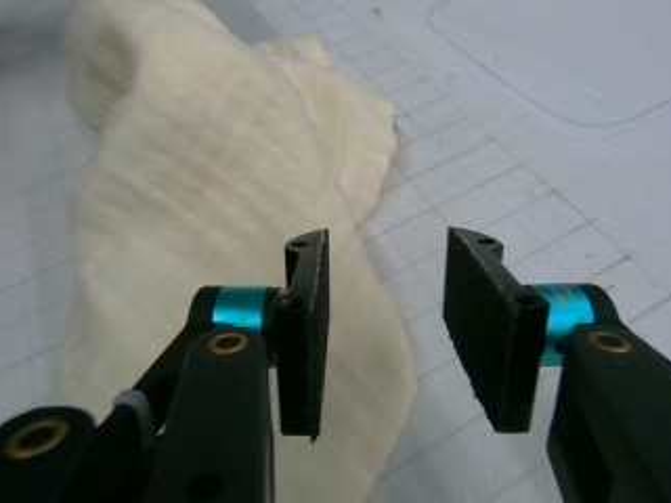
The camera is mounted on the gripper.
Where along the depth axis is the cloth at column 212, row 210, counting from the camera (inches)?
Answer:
7.0 in
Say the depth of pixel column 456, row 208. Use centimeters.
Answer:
18.9 cm
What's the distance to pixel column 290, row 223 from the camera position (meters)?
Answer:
0.176 m
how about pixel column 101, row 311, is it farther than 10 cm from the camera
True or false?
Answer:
true
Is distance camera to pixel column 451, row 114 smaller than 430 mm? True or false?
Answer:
true
